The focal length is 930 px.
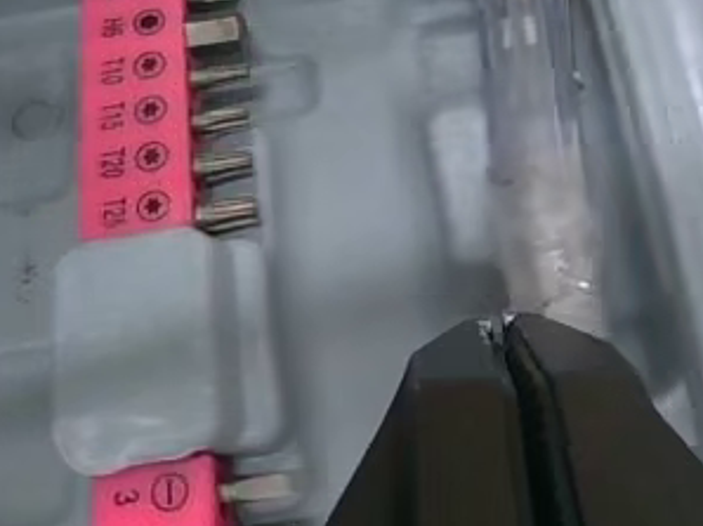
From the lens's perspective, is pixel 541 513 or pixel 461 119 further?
pixel 461 119

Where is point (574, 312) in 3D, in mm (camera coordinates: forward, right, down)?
(118, 29, 6)

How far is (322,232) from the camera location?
0.13 m

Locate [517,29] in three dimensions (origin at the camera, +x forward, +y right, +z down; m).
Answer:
(0.135, 0.025, -0.035)

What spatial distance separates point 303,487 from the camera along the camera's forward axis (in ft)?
0.39

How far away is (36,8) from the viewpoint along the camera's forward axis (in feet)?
0.51

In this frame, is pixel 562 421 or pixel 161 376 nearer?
pixel 562 421

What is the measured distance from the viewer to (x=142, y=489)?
11.7cm

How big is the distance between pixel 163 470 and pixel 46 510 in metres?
0.02

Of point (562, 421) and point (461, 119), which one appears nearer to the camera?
point (562, 421)

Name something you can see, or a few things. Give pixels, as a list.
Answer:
- clear-handled screwdriver [527, 142]

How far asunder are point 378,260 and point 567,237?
0.03 meters

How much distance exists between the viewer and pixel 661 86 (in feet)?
0.40

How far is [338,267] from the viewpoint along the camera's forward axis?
5.05 inches

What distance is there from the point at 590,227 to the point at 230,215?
49 mm

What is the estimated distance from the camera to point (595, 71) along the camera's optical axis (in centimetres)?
12.8

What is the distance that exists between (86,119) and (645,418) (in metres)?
0.09

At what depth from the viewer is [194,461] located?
11.7 centimetres
